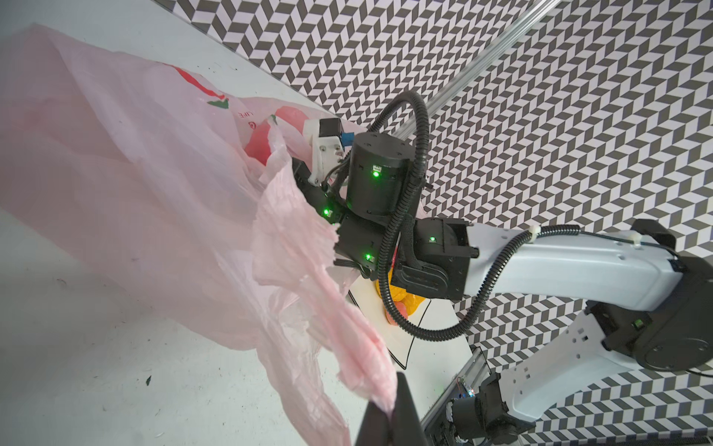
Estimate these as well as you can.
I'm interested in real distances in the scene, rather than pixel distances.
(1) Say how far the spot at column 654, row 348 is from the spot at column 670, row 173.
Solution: Approximately 521 millimeters
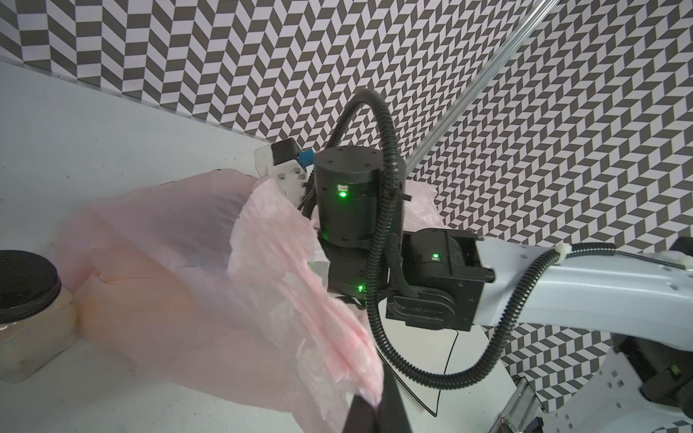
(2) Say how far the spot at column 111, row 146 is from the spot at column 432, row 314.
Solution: Approximately 478 millimeters
